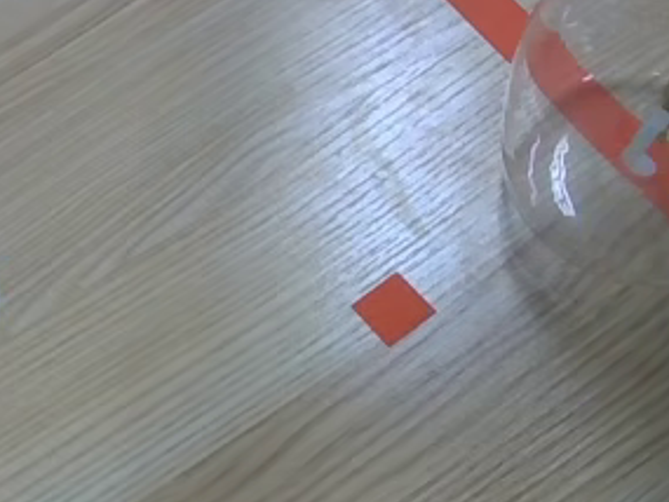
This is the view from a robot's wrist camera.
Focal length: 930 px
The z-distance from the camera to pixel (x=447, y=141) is 333 mm.
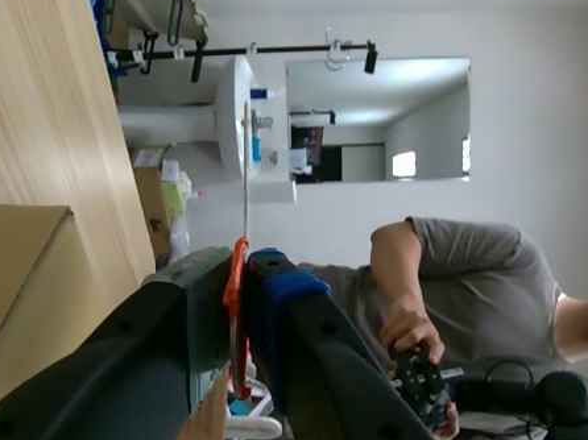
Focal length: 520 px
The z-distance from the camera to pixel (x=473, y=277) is 1080 mm.
